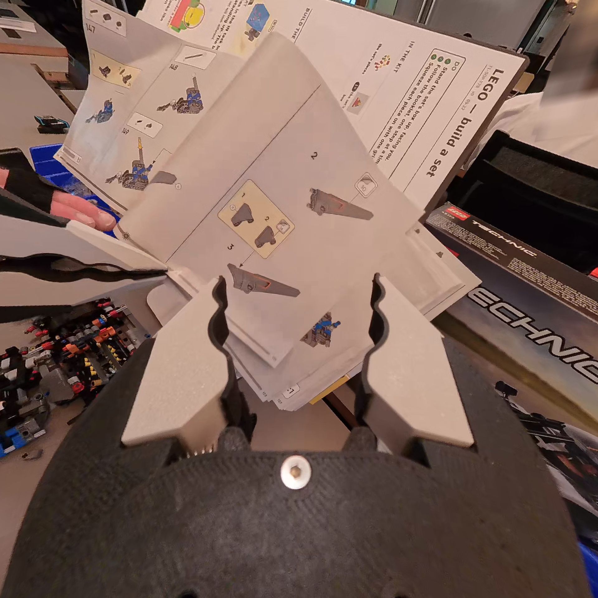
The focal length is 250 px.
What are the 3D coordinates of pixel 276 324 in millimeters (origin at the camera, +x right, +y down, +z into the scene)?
(-20, 23, 226)

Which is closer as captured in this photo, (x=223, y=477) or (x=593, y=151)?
(x=223, y=477)

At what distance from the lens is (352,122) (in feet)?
0.781

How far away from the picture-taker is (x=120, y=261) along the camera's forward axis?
0.178m

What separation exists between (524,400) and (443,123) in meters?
0.248

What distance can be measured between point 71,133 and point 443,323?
508 millimetres

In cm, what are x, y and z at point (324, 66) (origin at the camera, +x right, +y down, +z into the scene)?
(2.5, -22.9, 24.8)

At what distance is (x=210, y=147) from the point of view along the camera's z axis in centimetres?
17.5

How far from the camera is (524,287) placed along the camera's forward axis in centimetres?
18.8

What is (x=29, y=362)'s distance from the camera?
31.2 centimetres

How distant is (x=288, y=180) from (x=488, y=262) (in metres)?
0.169

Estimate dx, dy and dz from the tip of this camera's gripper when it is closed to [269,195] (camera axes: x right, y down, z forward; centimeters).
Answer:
(-2.3, -6.5, 4.0)

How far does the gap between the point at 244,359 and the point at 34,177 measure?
8.02 inches

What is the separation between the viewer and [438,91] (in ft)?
0.715

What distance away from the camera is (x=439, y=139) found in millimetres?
216

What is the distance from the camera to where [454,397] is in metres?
0.068

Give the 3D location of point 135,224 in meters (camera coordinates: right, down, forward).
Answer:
(-0.130, -0.060, 0.200)

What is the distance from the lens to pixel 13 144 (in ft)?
2.133

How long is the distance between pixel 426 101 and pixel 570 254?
0.782 metres

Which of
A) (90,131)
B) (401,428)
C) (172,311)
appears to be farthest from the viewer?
(172,311)

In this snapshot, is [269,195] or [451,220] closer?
[269,195]

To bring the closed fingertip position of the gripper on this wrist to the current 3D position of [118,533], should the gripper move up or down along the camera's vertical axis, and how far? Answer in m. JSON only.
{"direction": "down", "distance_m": 0.054}

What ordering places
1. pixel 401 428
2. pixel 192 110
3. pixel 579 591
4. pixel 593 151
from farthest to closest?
pixel 593 151
pixel 192 110
pixel 401 428
pixel 579 591

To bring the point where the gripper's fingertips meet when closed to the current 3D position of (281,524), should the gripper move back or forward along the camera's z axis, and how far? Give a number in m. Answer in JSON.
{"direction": "back", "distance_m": 0.110}

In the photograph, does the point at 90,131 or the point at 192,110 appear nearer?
the point at 192,110

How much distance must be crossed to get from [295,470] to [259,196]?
18.4 cm

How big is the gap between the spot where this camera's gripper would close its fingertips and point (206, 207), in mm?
101
